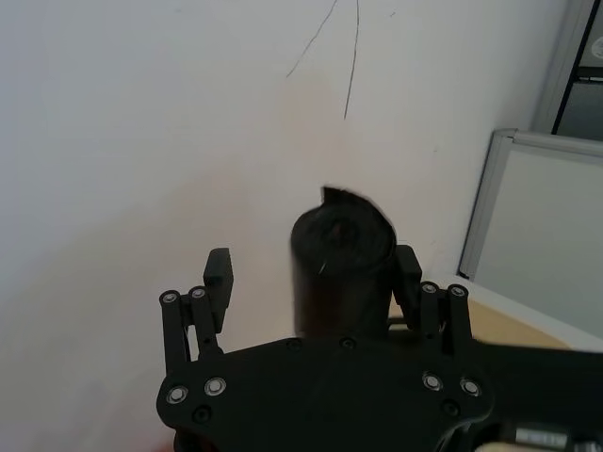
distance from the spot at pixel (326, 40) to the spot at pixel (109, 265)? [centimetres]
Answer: roughly 20.9 cm
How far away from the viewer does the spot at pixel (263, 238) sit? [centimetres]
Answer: roughly 29.7 cm
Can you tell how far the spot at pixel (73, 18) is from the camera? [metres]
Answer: roughly 0.158 m
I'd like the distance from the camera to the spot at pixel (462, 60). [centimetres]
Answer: roughly 43.8 cm
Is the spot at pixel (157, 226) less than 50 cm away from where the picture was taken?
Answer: yes
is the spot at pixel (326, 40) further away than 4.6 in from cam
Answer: yes
